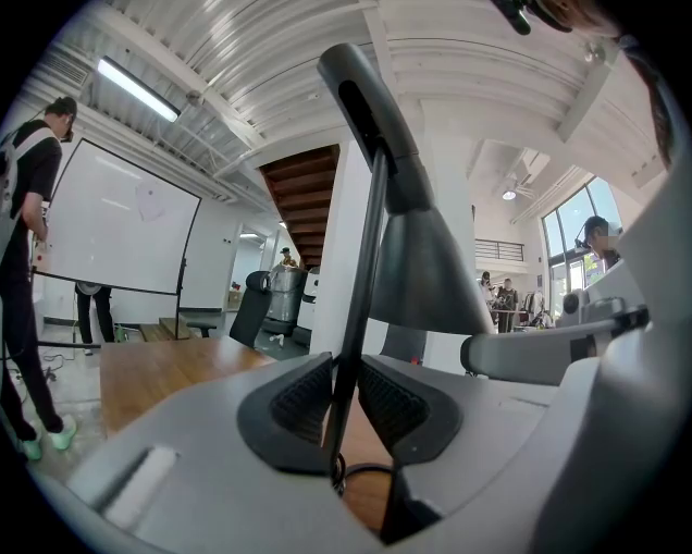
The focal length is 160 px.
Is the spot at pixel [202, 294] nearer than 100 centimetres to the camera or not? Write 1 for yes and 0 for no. 0
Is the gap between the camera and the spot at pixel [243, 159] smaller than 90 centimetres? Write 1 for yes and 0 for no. 0
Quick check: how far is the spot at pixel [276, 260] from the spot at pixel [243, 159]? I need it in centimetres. 219 centimetres
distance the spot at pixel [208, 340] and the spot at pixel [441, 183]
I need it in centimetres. 164 centimetres
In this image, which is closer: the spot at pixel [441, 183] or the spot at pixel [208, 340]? the spot at pixel [208, 340]
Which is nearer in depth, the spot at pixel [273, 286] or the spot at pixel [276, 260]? the spot at pixel [273, 286]
